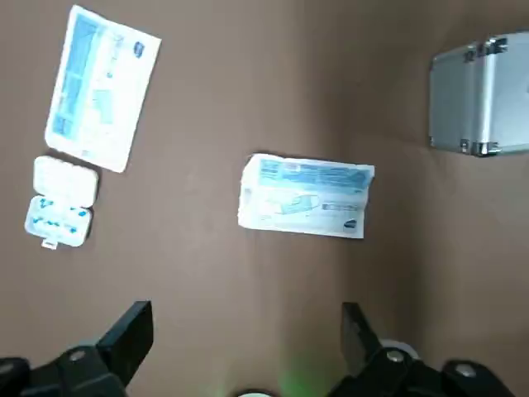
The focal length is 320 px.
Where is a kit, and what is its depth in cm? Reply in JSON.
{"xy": [483, 104], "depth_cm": 43.3}
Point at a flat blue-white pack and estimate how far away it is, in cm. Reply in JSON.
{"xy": [307, 197], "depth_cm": 60.1}
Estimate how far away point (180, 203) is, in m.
0.62
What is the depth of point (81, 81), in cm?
54.7
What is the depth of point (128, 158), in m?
0.59
